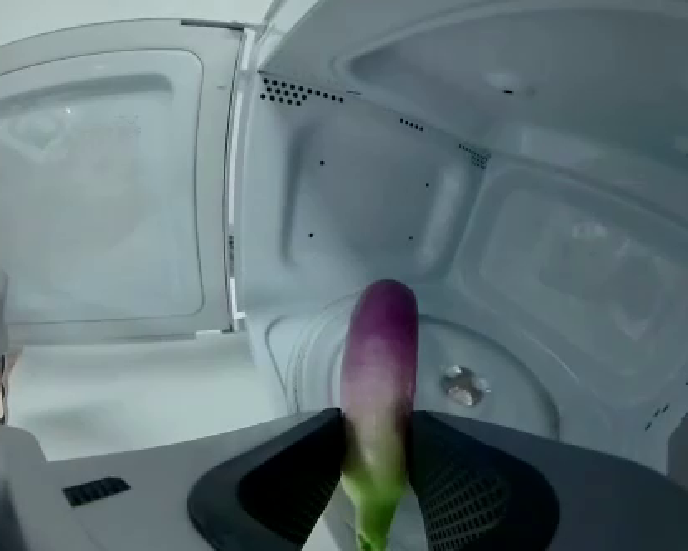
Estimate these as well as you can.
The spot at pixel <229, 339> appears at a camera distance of 22.8 centimeters.
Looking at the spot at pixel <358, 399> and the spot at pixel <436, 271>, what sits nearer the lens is the spot at pixel <358, 399>.
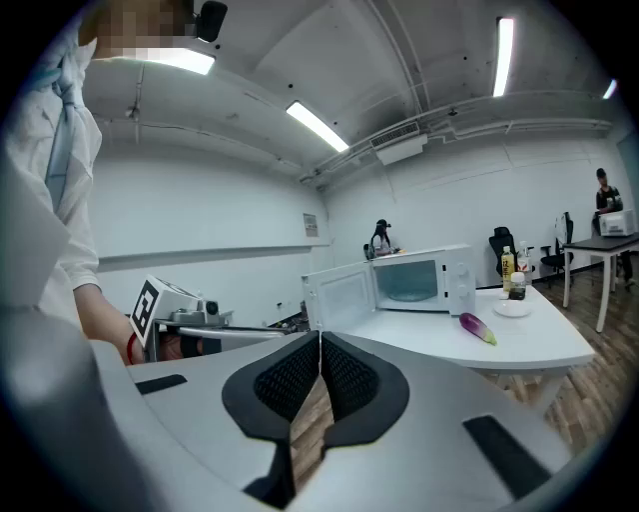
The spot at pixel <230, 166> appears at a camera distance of 205.1 centimeters.
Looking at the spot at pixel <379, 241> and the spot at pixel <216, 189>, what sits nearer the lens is the spot at pixel <216, 189>.
